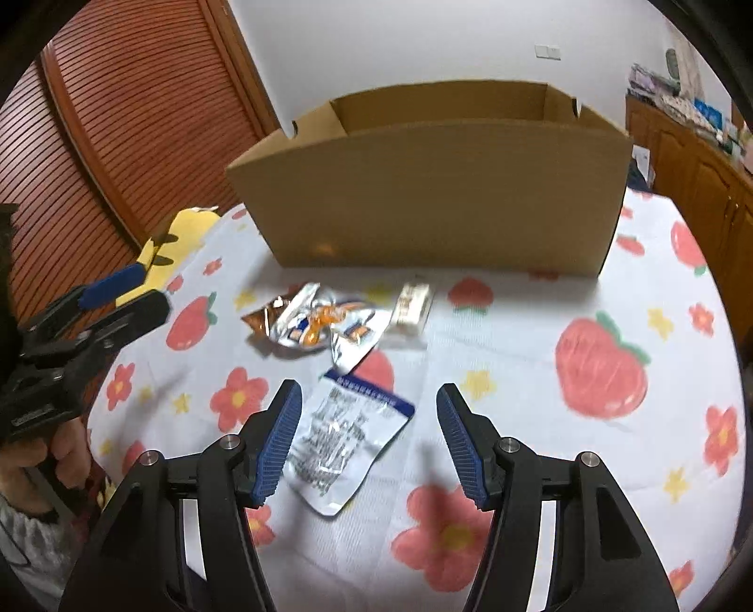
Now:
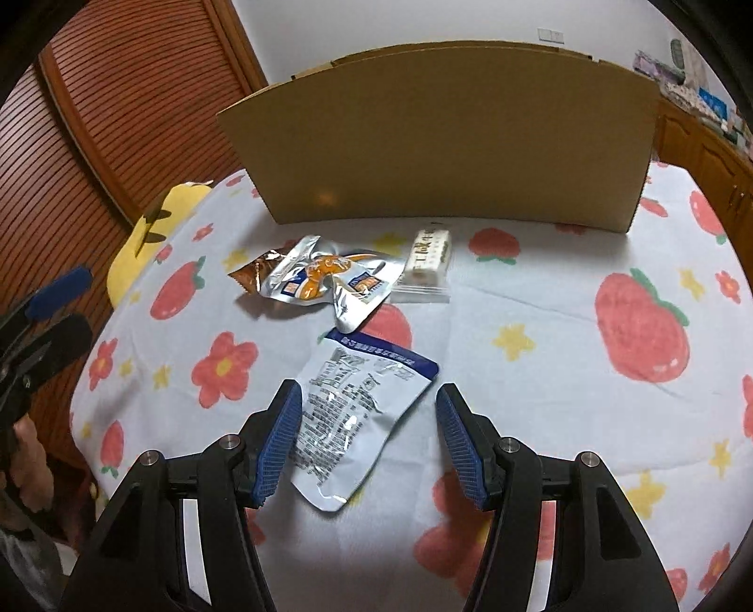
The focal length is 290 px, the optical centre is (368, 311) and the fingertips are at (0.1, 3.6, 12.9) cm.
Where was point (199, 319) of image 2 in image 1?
[214, 354]
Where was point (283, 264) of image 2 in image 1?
[288, 311]
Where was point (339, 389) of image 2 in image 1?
[337, 424]
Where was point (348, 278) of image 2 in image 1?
[344, 328]
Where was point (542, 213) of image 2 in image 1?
[519, 260]
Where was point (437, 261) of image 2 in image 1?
[417, 315]
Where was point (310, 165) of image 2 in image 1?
[311, 221]
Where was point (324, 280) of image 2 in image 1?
[323, 329]
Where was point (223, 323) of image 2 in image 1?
[237, 359]
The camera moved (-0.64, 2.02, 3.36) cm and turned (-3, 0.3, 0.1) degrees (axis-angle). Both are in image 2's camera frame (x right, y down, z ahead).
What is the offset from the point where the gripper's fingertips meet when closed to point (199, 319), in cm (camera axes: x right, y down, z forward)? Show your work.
Same point in image 1: (214, 354)
Lens distortion: too large to triangulate
Depth ≈ 20.5 cm
Right of the camera ≈ -13.6 cm
Down from the camera ≈ 0.6 cm
From the fingertips = (right, down, depth) - fingertips = (-13.6, 0.6, 20.5) - (0.1, 3.6, 12.9) = (-13.7, -3.0, 7.6) cm
Is that point where the fingertips would close? no
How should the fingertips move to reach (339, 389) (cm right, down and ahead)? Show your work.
Same point in image 1: (337, 424)
Lens distortion: too large to triangulate
Depth ≈ 12.4 cm
Right of the camera = (x - centre x) × depth / focal length = (339 - 368) × 12.4 / 290 = -1.2 cm
Down from the camera = (y - centre y) × depth / focal length = (389 - 311) × 12.4 / 290 = 3.3 cm
From the fingertips = (right, down, depth) - fingertips = (-1.2, 3.3, 12.4) - (0.1, 3.6, 12.9) = (-1.3, -0.3, -0.5) cm
Is that point where the fingertips would close? yes
